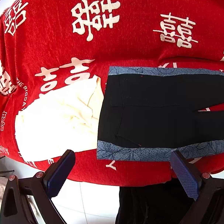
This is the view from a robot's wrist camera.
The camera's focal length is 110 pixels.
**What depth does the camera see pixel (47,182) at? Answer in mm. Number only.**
63

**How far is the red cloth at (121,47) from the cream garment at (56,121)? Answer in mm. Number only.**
415

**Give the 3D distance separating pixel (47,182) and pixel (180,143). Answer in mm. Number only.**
358

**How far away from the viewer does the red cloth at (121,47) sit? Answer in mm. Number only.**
430

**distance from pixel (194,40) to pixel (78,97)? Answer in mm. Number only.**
558

